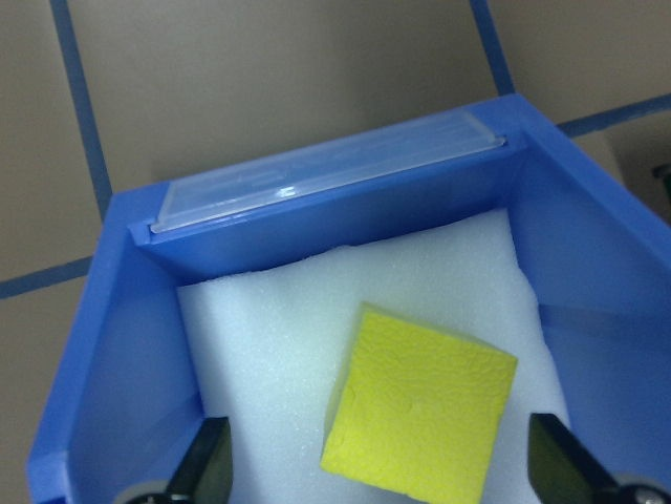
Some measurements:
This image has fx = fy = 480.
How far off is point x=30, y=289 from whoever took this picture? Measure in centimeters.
It's roughly 27.3 cm from the lens.
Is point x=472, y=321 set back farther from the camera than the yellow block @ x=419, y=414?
Yes.
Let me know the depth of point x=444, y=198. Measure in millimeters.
That's 232 mm.
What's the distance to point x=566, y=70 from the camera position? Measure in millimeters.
That's 273 mm.
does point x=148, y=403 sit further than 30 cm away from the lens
No.
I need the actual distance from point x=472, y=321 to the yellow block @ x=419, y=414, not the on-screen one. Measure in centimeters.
They're about 7.5 cm apart.
